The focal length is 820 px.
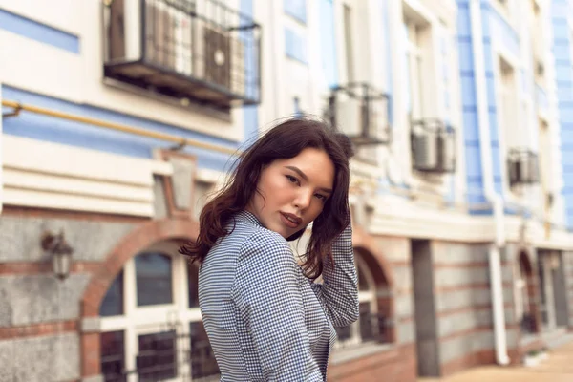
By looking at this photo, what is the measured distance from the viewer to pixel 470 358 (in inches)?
493

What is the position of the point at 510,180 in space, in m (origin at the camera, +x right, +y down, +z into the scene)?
(3.91, -0.19, 14.36)

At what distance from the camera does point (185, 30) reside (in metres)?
6.09

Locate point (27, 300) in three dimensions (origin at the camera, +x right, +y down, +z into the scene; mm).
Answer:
(-1483, 625, 4699)

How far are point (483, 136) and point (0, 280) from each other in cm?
1001

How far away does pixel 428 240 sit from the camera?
11.6 m

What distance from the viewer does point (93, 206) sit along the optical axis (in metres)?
5.24

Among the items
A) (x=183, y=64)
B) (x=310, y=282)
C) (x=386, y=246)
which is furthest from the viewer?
(x=386, y=246)

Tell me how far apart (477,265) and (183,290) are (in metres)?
7.43

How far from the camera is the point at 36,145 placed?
484cm

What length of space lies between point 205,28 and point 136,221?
1637 millimetres

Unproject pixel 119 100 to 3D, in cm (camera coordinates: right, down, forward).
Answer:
(-114, -62, 561)

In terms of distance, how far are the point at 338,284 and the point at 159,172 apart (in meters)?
3.97

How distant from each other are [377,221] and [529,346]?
555 cm

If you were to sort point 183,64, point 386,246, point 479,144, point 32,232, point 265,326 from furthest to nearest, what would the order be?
point 479,144, point 386,246, point 183,64, point 32,232, point 265,326

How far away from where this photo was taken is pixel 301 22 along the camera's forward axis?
834cm

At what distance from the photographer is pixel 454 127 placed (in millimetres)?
12453

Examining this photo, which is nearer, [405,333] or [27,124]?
[27,124]

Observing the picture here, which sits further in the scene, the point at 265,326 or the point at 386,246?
the point at 386,246

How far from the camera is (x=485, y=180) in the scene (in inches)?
517

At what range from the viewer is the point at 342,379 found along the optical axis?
837 cm

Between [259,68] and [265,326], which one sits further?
[259,68]

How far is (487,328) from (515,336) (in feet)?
1.48
